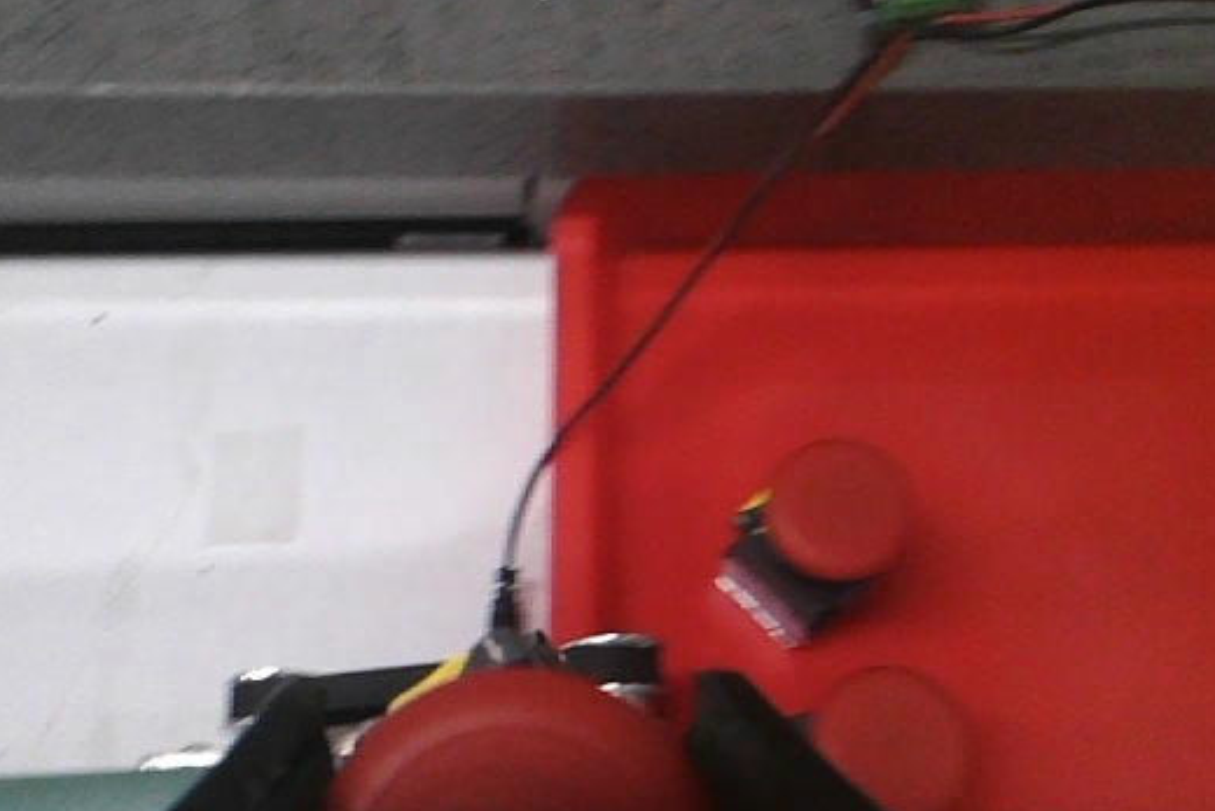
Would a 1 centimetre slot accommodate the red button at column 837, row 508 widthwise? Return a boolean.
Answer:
False
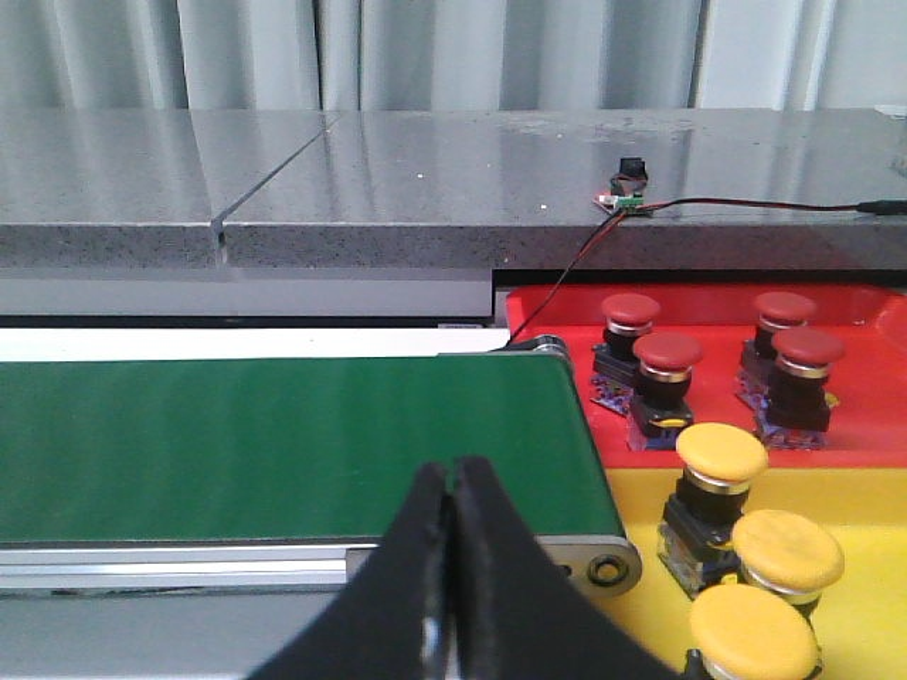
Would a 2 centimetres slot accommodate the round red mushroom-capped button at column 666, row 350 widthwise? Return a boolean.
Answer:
False
